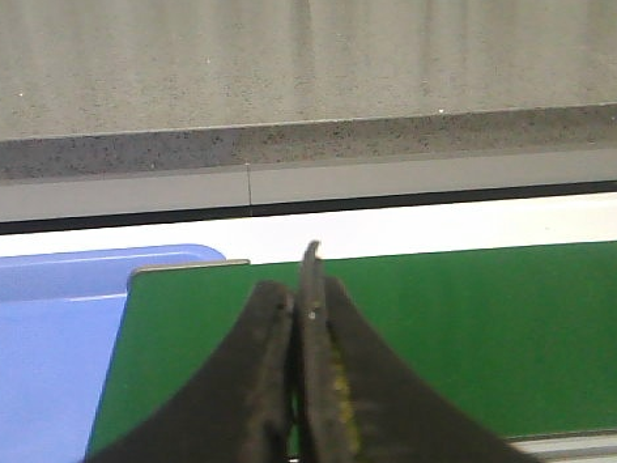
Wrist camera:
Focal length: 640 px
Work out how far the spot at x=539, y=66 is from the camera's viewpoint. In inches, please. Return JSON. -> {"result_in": 26.7}
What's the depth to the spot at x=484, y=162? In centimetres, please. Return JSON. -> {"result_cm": 60.8}
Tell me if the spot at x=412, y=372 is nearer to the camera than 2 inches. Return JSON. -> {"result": false}
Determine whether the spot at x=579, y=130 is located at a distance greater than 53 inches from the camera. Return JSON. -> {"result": false}
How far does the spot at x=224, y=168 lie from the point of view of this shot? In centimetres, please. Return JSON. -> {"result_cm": 58.4}
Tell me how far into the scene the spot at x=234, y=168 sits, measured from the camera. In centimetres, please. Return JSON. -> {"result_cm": 58.7}
